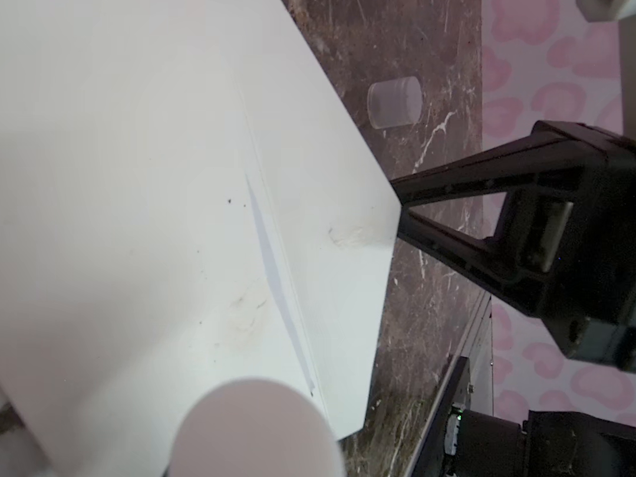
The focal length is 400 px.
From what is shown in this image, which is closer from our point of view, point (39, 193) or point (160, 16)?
point (39, 193)

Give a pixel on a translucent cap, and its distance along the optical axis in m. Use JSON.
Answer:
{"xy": [394, 103], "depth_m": 0.244}

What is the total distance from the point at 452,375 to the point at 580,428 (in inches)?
4.78

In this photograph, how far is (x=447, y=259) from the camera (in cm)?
19.0

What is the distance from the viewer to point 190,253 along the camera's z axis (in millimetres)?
124

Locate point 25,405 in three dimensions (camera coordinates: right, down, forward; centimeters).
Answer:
(-6.8, 3.7, 8.2)

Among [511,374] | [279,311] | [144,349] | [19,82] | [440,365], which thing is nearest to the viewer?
[19,82]

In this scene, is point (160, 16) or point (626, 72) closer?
point (160, 16)

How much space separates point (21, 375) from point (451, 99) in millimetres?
429

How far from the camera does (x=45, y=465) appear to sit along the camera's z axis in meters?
0.087

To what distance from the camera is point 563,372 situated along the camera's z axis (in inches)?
27.36

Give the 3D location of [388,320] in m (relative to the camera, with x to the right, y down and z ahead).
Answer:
(0.047, 0.055, 0.295)

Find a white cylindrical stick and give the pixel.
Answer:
(257, 467)

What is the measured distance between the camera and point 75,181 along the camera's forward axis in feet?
0.296

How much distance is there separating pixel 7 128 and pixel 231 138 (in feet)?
0.241

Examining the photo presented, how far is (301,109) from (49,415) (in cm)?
14.3

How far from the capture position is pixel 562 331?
174 millimetres

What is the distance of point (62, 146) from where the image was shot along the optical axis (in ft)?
0.286

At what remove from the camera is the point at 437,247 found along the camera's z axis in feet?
0.623
